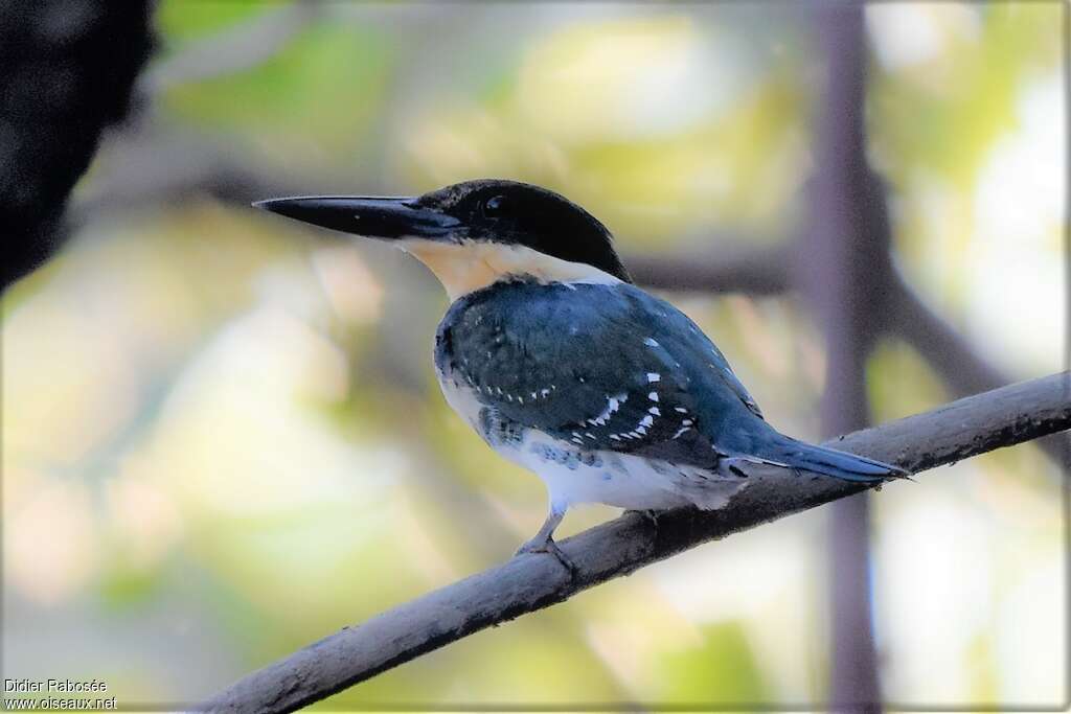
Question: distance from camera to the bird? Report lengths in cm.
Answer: 39.9 centimeters

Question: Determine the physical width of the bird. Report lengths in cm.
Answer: 5.3 centimeters

